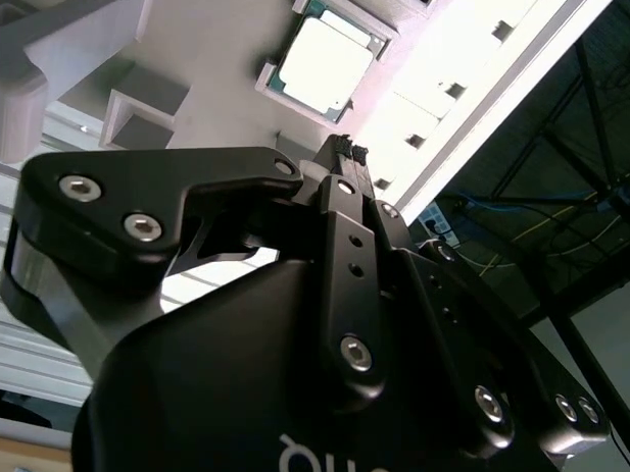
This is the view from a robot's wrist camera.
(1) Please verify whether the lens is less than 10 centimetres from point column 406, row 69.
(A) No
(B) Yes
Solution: A
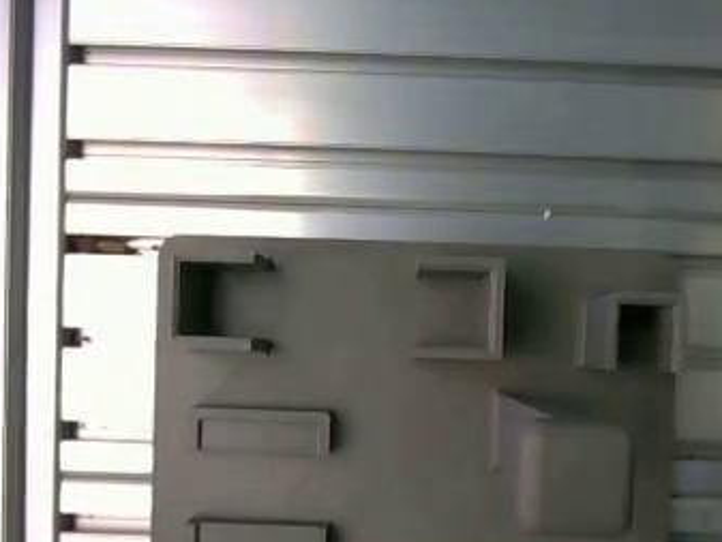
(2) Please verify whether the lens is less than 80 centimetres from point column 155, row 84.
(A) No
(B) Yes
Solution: B
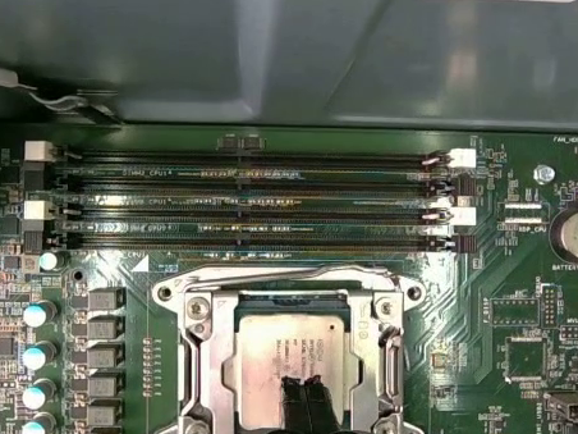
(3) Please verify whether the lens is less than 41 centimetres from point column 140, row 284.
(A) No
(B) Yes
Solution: B
